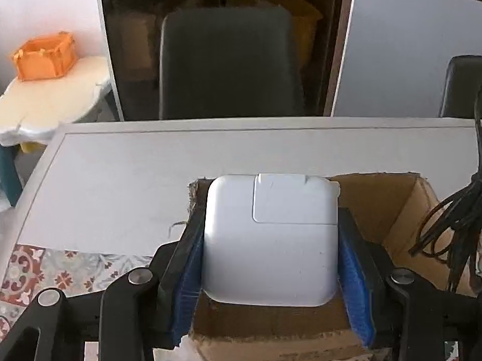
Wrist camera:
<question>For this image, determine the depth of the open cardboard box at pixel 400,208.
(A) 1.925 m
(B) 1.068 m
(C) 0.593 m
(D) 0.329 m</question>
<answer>D</answer>
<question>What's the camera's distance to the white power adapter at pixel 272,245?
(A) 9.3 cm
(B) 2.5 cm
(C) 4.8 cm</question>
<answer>A</answer>
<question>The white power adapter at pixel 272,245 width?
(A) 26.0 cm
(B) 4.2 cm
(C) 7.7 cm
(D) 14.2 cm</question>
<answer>B</answer>
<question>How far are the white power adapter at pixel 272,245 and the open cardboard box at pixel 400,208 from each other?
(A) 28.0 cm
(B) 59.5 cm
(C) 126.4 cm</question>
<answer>A</answer>
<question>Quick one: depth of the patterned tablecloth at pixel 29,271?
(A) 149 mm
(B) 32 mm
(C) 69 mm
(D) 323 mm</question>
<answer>D</answer>
